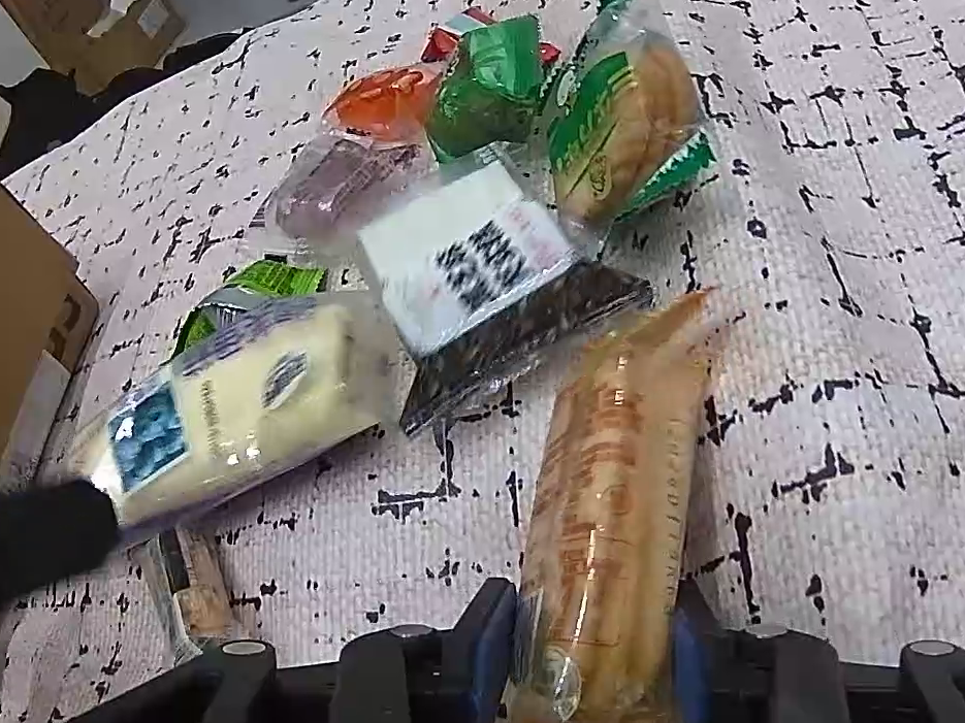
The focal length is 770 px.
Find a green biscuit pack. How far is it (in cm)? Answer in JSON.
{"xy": [629, 108], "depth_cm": 18.6}
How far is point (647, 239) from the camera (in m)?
0.204
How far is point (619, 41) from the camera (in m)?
0.193
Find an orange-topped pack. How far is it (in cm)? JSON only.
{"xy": [384, 103], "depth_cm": 25.6}
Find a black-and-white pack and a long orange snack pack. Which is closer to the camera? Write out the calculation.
Black-and-white pack: at (494, 289), depth ~ 18.9 cm
Long orange snack pack: at (613, 518), depth ~ 13.0 cm
Depths: 13.0 < 18.9
Closer: long orange snack pack
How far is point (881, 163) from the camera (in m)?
0.198
